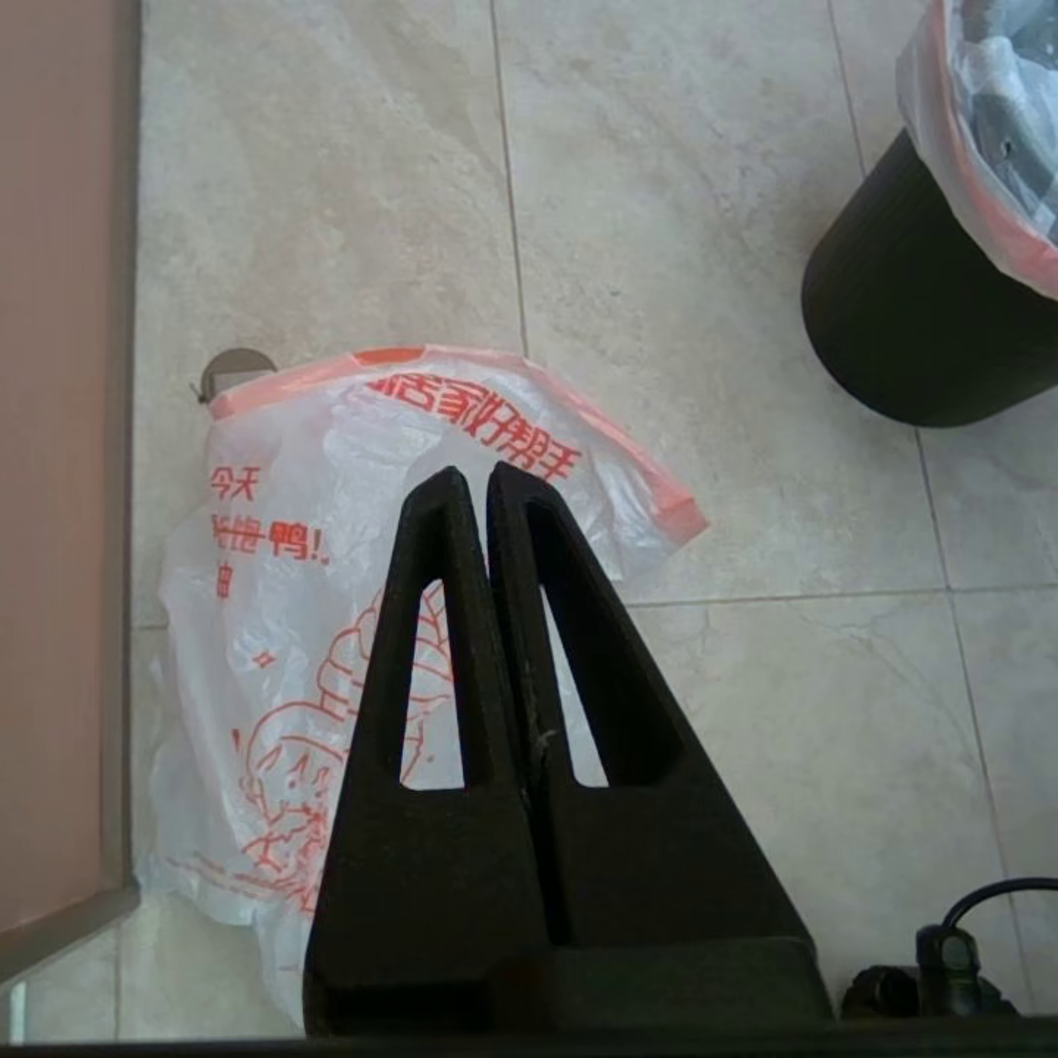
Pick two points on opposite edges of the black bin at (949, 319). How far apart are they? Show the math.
Real size ≈ 18.7 cm
Opposite edges: (832, 226), (1039, 391)
Size in the image = √((1039 − 832)² + (391 − 226)²) = 265 px
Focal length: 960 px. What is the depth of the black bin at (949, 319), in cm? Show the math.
Depth = focal length × real size ÷ size in the image = 960 × 18.7 ÷ 265 = 67.7 cm
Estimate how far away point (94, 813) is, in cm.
55.7
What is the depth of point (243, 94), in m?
0.79
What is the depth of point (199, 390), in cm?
70.9
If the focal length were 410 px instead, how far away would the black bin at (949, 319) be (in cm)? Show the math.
Depth = focal length × real size ÷ size in the image = 410 × 18.7 ÷ 265 = 28.9 cm
